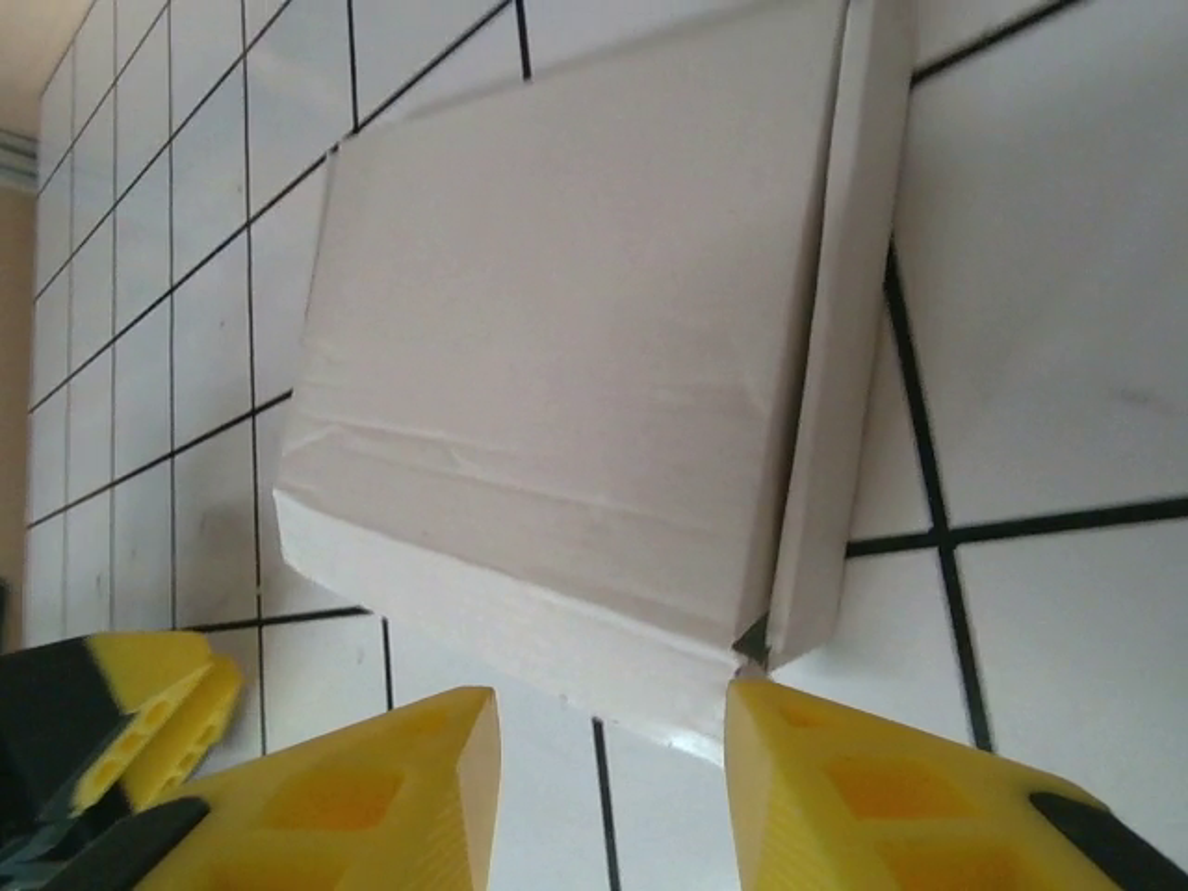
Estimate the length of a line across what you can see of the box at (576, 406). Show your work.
Real span ≈ 15.6 cm
Endpoints: (537, 684), (627, 48)
Span in the image = √((627 - 537)² + (684 - 48)²) = 642 px
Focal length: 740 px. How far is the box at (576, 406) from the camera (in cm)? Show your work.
Depth = focal length × real span / span in the image = 740 × 15.6 / 642 = 18.0 cm
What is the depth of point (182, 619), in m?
0.39
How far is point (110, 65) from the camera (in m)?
0.54
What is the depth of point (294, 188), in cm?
34.4
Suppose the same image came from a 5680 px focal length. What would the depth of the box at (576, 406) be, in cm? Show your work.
Depth = focal length × real span / span in the image = 5680 × 15.6 / 642 = 138.0 cm
